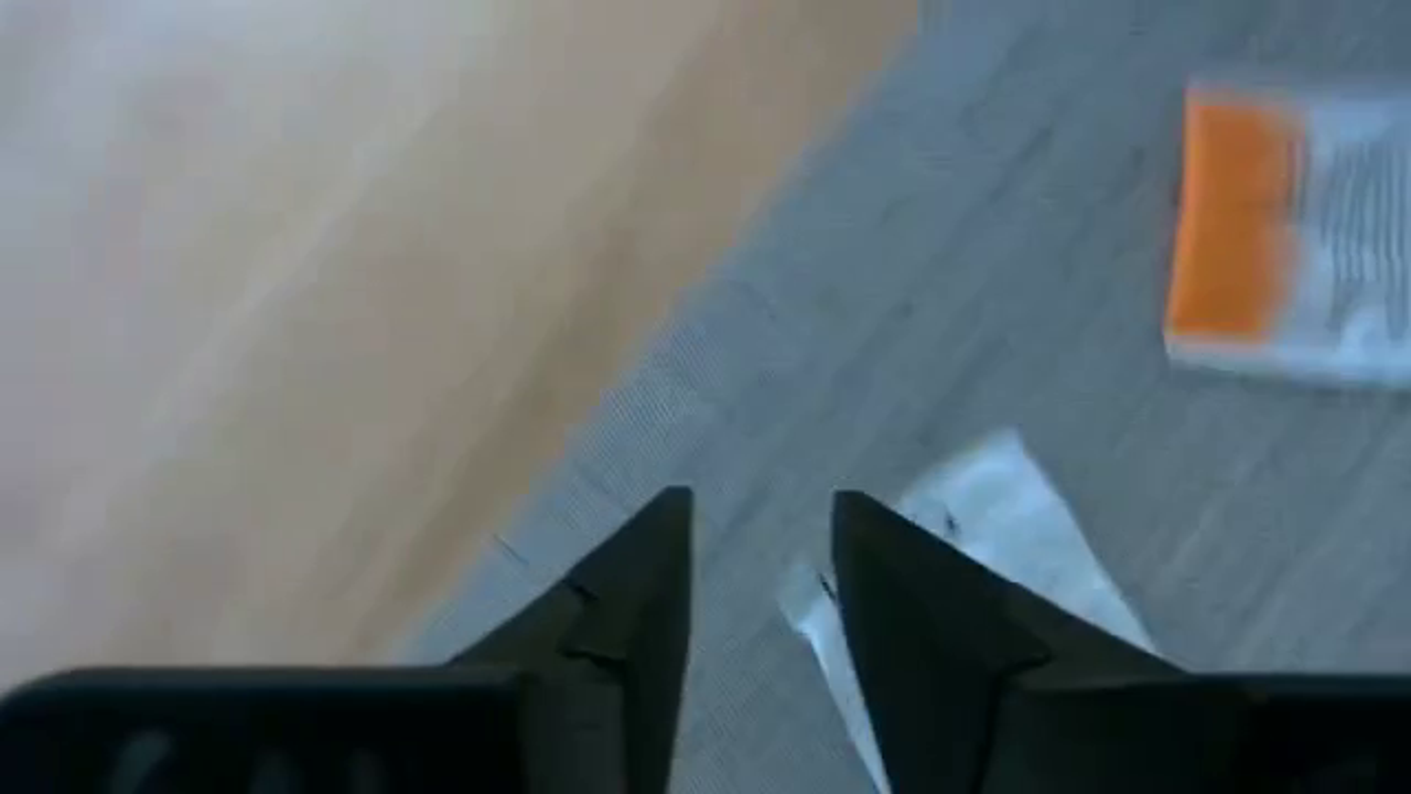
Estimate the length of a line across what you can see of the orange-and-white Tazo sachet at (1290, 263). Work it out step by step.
Physical span ≈ 6.8 cm
Opposite edges: (1286, 374), (1298, 92)
Apparent span = √((1298 - 1286)² + (374 - 92)²) = 282 px
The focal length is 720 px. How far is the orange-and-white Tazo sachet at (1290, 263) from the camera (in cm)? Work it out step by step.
Distance from the camera = focal length × physical span / apparent span = 720 × 6.8 / 282 = 17.4 cm
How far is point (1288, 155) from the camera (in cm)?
16.5
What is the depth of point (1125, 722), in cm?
4.5
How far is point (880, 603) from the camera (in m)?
0.085
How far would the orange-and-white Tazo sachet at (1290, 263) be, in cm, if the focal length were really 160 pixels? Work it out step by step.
Distance from the camera = focal length × physical span / apparent span = 160 × 6.8 / 282 = 3.9 cm
